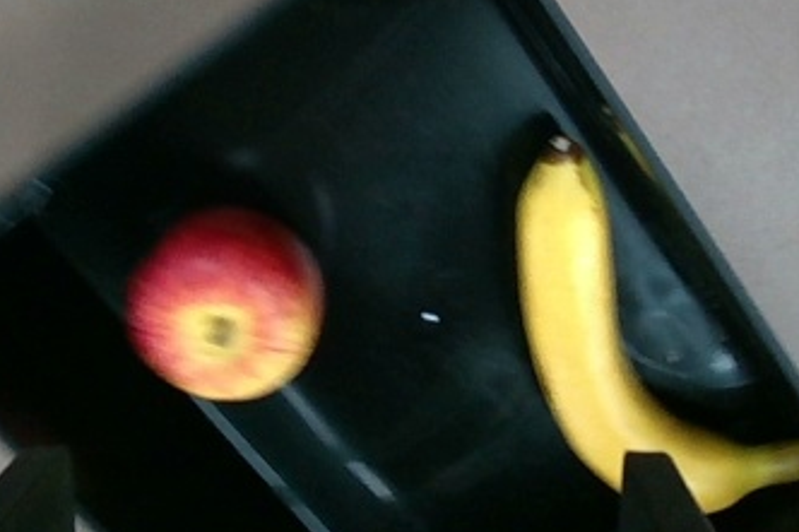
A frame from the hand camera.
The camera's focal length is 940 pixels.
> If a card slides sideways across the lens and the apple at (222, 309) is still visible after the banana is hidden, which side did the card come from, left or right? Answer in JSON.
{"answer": "right"}
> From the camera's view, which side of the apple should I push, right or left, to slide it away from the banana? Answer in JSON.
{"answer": "right"}
